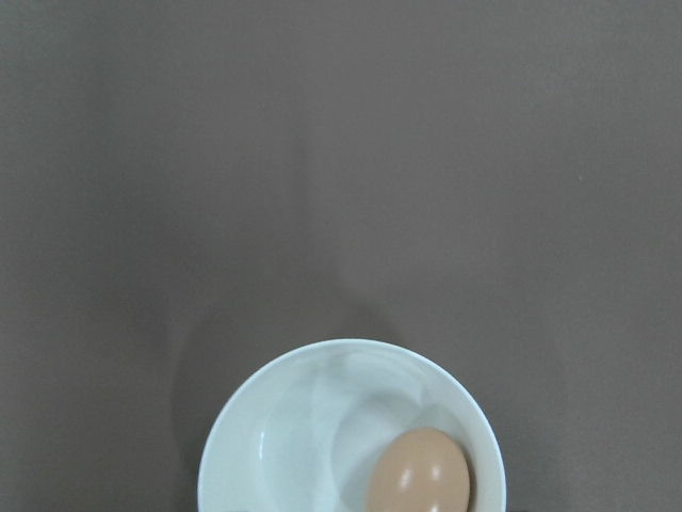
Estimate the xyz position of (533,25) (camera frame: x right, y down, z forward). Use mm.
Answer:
(96, -117, 247)

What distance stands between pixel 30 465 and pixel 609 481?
28.1 centimetres

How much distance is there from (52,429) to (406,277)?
0.617 feet

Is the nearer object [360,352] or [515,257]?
[360,352]

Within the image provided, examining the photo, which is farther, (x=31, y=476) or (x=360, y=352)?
(x=31, y=476)

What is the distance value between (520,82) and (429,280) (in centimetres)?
10.8

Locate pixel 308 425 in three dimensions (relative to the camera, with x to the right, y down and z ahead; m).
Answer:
(-0.016, 0.079, 0.236)

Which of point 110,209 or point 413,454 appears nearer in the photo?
point 413,454

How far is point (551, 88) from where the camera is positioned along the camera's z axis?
246 mm

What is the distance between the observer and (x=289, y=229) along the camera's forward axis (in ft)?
0.80

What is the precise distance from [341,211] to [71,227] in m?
0.13

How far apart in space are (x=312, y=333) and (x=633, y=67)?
207 mm

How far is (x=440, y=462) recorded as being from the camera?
0.21 metres

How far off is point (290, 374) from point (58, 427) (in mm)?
119

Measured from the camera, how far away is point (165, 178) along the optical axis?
24.6 cm

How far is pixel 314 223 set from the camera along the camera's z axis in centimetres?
24.4

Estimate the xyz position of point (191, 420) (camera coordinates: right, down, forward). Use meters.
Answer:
(-0.073, 0.079, 0.241)

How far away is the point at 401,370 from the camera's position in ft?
0.75

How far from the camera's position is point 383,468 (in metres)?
0.21

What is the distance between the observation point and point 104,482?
0.24 m

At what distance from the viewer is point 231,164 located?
0.25 m
